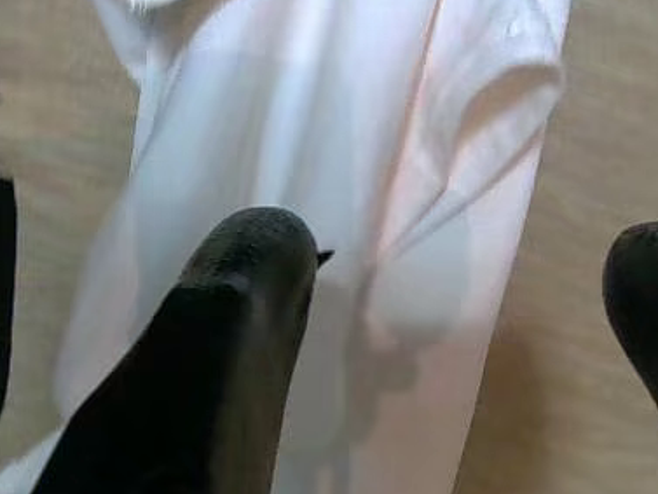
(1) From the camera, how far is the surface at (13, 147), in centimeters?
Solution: Roughly 21.0 centimeters.
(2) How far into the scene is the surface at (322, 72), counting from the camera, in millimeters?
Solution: Roughly 174 millimeters.
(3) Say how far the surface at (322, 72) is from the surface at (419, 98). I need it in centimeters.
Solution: About 2.5 centimeters, straight-line.
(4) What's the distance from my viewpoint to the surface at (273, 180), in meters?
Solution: I'd say 0.185 meters.
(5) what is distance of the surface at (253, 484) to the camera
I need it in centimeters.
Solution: Its depth is about 7.2 centimeters.
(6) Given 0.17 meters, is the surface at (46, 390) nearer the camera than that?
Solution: No.
